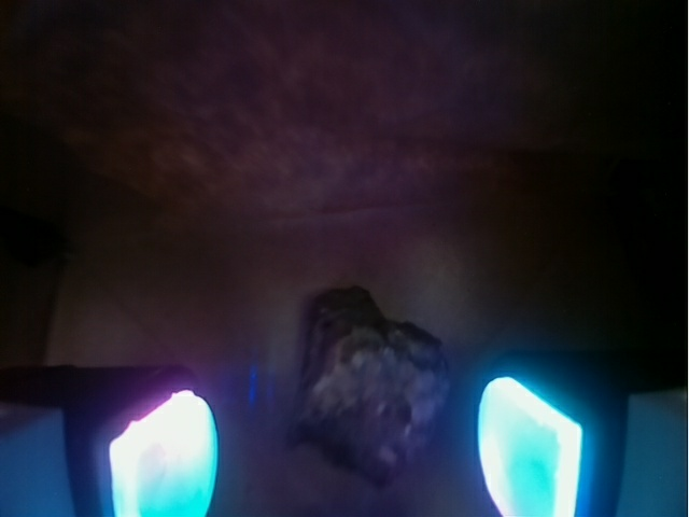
Estimate, in the real 3D scene, the distance from the surface at column 254, row 233 to the rock seen at column 371, row 393. Report lengths in cm. Answer: 5.4
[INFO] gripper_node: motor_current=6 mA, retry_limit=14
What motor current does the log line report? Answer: The log line reports a motor current of 6 mA.
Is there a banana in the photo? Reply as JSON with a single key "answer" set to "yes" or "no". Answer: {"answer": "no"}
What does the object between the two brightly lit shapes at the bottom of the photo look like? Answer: It looks like a rough, dark rock with paler patches.
Along the viewing direction, how far away is the rock seen at column 371, row 393 in cm? Answer: 6.6
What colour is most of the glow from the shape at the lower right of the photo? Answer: It glows mostly cyan.
